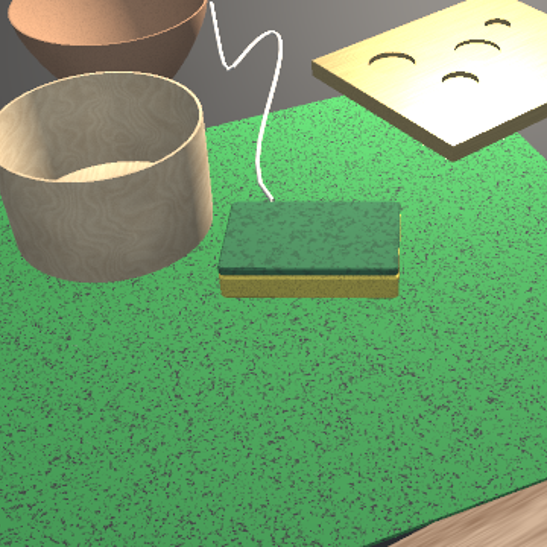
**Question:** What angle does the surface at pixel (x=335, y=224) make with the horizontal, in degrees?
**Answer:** 0 degrees.

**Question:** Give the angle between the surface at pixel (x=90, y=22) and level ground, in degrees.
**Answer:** 58 degrees.

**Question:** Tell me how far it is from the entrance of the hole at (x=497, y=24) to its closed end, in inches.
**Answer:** 0.2 in.

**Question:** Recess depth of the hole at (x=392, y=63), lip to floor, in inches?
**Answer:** 0.2 in.

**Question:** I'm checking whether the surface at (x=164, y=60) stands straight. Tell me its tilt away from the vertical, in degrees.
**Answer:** 27 degrees.

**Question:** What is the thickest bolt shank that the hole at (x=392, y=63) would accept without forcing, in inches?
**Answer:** 1.5 in.

